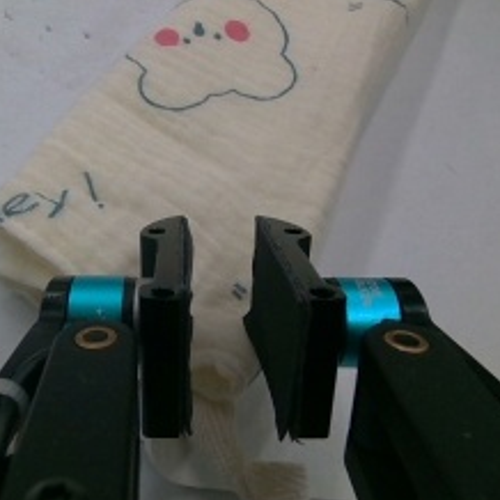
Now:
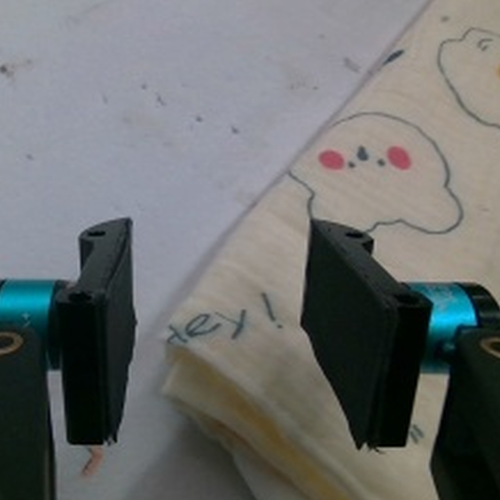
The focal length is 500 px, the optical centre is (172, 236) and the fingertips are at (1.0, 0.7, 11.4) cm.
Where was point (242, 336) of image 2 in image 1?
[59, 215]
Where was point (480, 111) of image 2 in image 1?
out of view
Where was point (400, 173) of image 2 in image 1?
[236, 45]
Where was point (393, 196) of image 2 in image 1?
[227, 67]
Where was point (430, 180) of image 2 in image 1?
[267, 49]
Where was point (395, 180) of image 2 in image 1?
[231, 52]
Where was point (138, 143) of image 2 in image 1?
out of view
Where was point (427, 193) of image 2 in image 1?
[263, 62]
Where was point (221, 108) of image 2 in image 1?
[73, 17]
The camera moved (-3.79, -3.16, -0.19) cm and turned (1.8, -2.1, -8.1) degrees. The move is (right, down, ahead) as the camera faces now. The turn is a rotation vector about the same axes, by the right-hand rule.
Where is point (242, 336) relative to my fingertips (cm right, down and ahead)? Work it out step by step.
In image 1: (59, 215)
Lens distortion: small
Corrected for the turn = (59, 215) rotated by (-1.8, 2.1, 8.1) degrees = (81, 216)
Parallax in x = 81 - 242 = -161 px
Pixels from centre = 81 - 172 = -91 px
Depth = (focal length * move right - pixels from centre * move ahead) / parallax = (500 * (-3.79) - (-91) * (-0.19)) / (-161) = (-1895 - 17.29) / (-161) = -1912.29 / (-161) = 11.9 cm
Right of the camera = (x - centre x) * depth / focal length = (242 - 172) * 11.9 / 500 = 1.7 cm
Down from the camera = (y - centre y) * depth / focal length = (336 - 236) * 11.9 / 500 = 2.4 cm
Offset = (right, down, depth) - fingertips = (1.7, 2.4, 11.9) - (1.0, 0.7, 11.4) = (0.7, 1.7, 0.5) cm
Between the fingers? maybe
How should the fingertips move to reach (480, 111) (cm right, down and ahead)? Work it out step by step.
In image 1: out of view, so can't triangulate
Depth ≈ 18.0 cm
Right of the camera ≈ 11.2 cm
Down from the camera ≈ -4.6 cm
Offset = (right, down, depth) - fingertips = (11.2, -4.6, 18.0) - (1.0, 0.7, 11.4) = (10.2, -5.3, 6.6) cm
Between the fingers? no
